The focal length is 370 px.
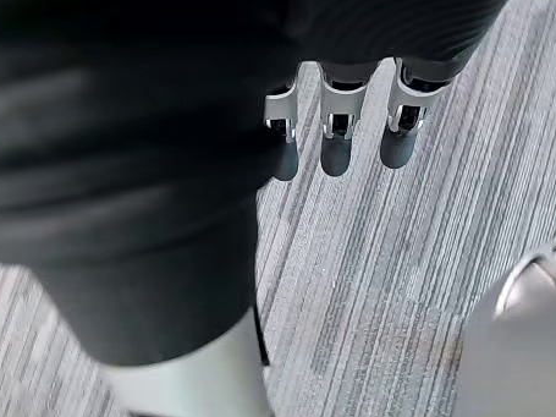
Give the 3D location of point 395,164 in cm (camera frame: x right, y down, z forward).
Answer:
(6.1, -2.3, 18.6)

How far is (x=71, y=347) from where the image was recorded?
811 millimetres

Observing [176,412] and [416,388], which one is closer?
[176,412]

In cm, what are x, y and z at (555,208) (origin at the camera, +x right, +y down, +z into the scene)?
(36.8, 0.0, 46.5)

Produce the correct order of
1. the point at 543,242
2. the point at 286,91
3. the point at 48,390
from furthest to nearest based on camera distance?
the point at 48,390, the point at 543,242, the point at 286,91

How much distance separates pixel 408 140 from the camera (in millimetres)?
170

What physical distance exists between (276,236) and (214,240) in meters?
0.574

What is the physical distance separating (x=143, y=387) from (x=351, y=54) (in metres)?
0.082

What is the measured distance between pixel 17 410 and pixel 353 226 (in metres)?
0.843

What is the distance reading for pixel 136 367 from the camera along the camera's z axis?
2.44 inches

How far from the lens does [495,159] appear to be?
0.504m

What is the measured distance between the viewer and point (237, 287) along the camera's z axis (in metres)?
0.067

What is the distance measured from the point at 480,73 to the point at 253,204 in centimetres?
59.0

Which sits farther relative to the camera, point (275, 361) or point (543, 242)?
point (275, 361)

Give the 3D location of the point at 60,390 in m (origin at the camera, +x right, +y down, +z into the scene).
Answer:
(-0.445, 0.375, 0.805)

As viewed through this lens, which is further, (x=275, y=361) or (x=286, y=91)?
(x=275, y=361)

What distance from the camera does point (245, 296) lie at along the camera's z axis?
6.9 cm

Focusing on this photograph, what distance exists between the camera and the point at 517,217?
0.483 metres

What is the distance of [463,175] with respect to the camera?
0.520 metres

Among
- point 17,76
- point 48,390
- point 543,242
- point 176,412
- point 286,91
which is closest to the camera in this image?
point 17,76

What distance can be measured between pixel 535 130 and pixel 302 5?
1.838 feet

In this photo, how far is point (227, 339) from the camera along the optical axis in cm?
6.7

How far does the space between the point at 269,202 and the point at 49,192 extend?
59.9 cm
